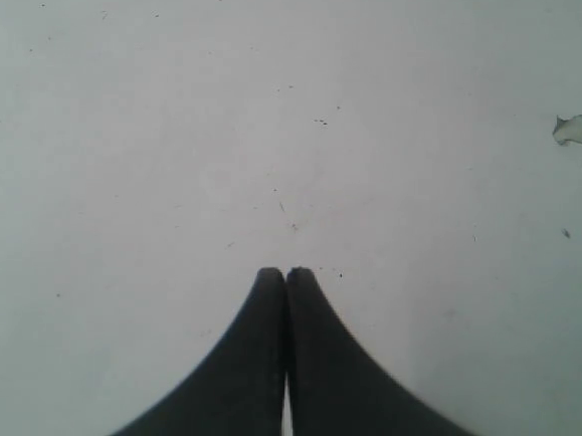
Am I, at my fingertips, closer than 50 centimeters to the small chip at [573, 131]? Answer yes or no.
yes
